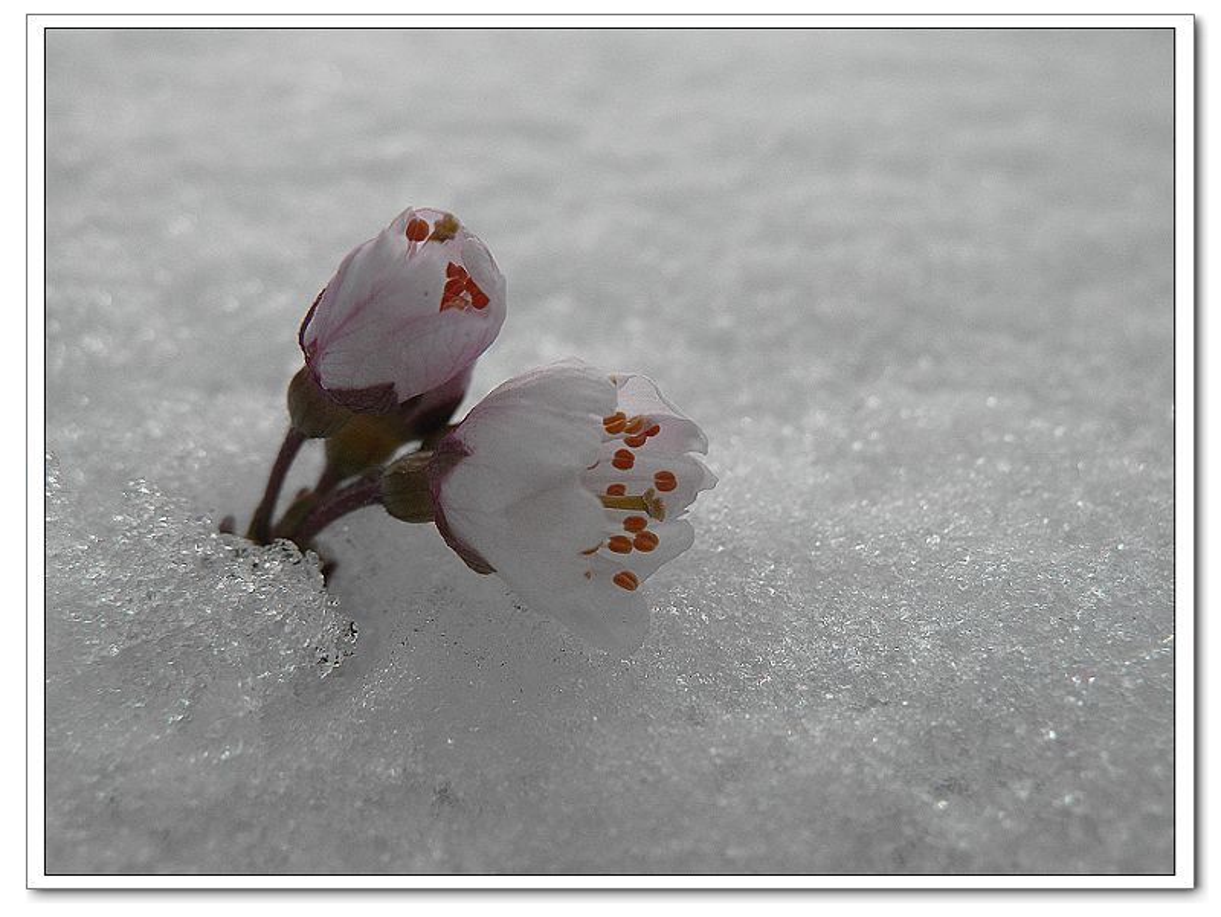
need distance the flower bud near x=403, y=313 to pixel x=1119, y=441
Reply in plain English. Going straight from the flower bud near x=403, y=313 to pixel x=1119, y=441 covers 64mm.
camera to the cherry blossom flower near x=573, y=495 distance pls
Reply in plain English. Seen from the camera, the cherry blossom flower near x=573, y=495 lies at a depth of 110mm.
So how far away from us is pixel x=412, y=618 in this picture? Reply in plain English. Pixel x=412, y=618 appears at a camera distance of 121mm.
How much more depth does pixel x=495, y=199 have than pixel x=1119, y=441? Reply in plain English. The difference in camera distance, pixel x=495, y=199 minus pixel x=1119, y=441, is 40mm.
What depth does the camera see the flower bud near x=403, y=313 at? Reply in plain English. Seen from the camera, the flower bud near x=403, y=313 lies at a depth of 112mm.
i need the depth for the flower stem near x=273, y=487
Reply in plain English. The z-distance from the camera to the flower stem near x=273, y=487 is 124mm.
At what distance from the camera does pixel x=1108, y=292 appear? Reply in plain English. Pixel x=1108, y=292 is at a depth of 172mm.
